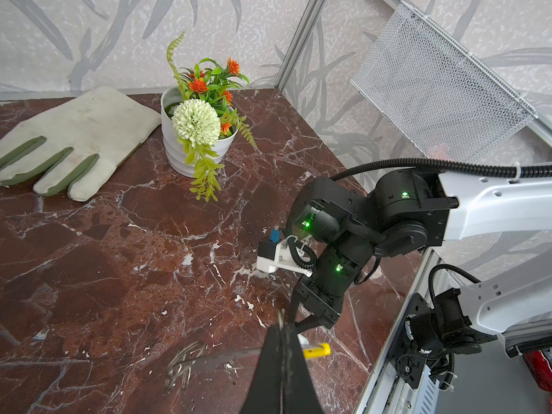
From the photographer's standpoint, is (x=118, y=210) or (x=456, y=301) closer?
(x=118, y=210)

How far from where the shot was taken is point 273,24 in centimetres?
68.0

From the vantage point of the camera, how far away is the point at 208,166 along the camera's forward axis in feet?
1.148

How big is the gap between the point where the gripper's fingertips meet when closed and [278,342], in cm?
1.4

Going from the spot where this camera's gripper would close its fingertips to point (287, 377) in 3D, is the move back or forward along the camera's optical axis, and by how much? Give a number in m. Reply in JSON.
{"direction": "back", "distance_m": 0.027}

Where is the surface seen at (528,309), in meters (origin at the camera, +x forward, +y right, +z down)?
(0.310, 0.348, 0.132)

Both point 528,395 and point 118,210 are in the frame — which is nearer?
point 118,210

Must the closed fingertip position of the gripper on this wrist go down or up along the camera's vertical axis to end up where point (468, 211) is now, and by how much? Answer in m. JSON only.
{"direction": "up", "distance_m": 0.047}

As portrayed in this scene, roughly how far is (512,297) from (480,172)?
221mm

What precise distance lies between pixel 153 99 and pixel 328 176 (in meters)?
0.480

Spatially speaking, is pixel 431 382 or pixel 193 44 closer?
pixel 431 382

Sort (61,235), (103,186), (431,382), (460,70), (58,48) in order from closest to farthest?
(61,235), (103,186), (58,48), (431,382), (460,70)

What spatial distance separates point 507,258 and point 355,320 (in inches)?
19.47

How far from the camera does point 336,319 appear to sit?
0.300 m

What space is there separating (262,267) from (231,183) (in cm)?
21.4

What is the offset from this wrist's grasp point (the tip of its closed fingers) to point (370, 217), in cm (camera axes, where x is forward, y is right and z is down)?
(17.9, 11.1, -3.9)

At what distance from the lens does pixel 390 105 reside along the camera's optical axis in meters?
0.629

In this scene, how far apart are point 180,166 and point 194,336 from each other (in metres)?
0.270

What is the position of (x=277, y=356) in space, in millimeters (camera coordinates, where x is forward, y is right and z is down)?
(75, 1, 45)

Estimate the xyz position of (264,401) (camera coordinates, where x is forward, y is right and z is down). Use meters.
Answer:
(0.060, -0.003, 0.047)

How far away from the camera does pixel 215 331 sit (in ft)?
1.131

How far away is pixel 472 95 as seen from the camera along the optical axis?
1.709 ft

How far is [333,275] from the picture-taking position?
305 millimetres

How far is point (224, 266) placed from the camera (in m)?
0.402

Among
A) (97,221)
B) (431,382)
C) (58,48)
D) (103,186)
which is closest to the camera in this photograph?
(97,221)

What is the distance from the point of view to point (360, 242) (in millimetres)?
280

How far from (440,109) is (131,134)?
0.706 metres
